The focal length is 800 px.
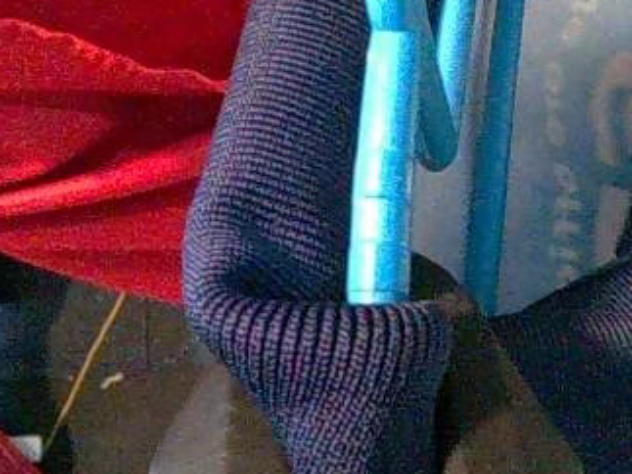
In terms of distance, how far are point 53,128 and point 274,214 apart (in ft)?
0.979

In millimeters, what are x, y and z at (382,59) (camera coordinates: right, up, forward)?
(7, 18, 82)

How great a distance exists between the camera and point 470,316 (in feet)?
0.272

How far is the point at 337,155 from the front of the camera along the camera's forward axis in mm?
79

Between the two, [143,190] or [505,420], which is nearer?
[505,420]

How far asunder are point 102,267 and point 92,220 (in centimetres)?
5.1

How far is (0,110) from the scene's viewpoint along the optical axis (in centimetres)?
33.2

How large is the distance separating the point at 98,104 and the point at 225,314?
30.2cm

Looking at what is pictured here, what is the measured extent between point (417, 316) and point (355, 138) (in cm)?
2.1

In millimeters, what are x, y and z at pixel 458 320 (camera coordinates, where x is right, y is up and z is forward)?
(14, -8, 82)

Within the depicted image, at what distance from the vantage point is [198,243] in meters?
0.076

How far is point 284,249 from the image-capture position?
0.244 feet

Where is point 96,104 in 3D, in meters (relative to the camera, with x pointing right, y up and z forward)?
(-0.099, 0.060, 0.350)

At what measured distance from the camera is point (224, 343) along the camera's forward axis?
0.229 ft

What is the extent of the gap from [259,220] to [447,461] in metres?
0.027

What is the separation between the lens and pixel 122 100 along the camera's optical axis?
35.5 centimetres

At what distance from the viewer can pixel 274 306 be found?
6.9 cm

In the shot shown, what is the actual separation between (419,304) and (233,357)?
1.7 cm

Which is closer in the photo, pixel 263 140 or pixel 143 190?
pixel 263 140

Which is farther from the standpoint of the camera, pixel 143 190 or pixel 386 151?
pixel 143 190

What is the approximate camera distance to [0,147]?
34.3cm
